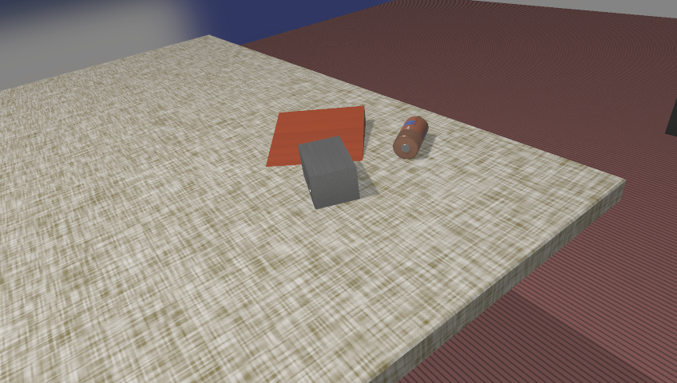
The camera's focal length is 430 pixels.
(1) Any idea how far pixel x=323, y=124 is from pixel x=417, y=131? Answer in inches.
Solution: 6
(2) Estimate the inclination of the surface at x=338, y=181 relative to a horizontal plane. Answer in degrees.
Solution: 90
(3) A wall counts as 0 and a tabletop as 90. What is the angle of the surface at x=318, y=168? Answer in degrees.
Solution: 90
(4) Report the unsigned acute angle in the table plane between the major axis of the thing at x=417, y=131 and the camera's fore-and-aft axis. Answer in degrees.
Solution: 26
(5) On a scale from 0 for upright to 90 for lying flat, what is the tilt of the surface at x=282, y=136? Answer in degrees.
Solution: 77
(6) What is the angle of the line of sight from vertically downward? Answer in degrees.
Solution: 56
